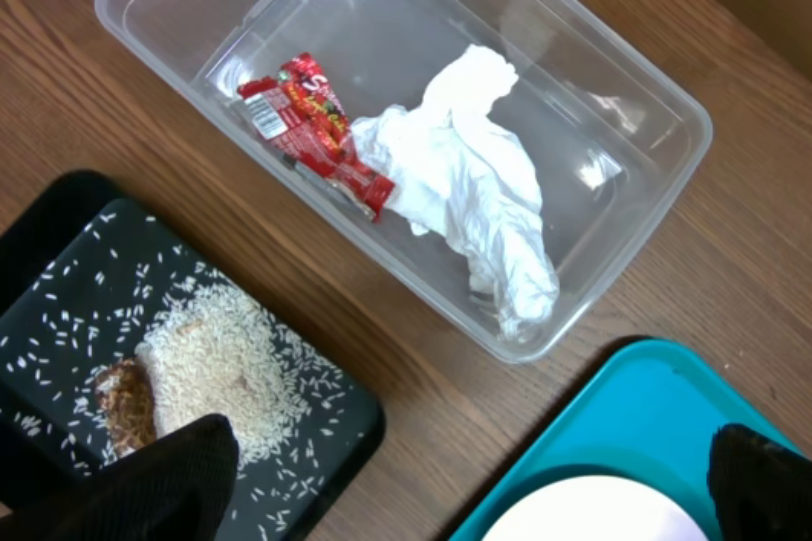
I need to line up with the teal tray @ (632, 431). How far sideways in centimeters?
11.7cm right

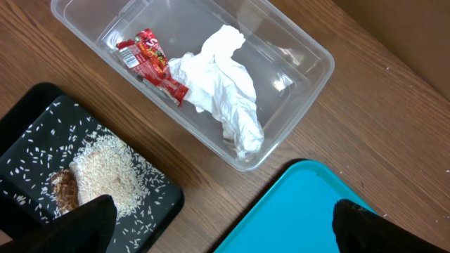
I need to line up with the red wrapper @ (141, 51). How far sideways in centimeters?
13.0cm left

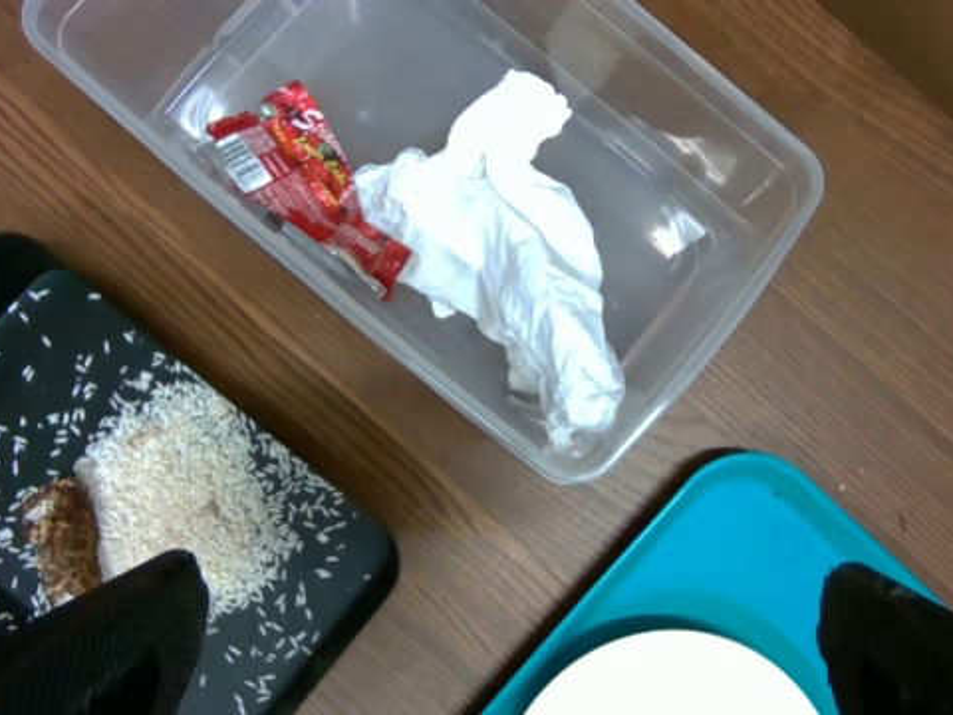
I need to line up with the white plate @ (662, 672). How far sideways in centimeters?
8.1cm right

